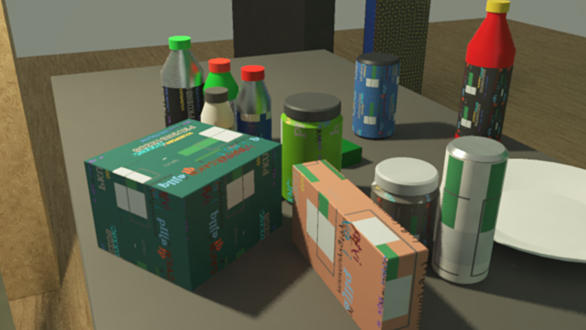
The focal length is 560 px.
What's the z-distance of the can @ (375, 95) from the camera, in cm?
82.4

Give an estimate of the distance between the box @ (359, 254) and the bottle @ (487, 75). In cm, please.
43.4

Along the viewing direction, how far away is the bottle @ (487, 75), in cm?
77.3

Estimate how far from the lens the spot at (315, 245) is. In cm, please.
53.7

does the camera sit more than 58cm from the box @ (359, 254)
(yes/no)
no

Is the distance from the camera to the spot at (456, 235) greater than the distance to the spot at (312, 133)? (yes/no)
no

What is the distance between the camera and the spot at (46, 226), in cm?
171.4

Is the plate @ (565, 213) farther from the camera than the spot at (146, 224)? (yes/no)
yes

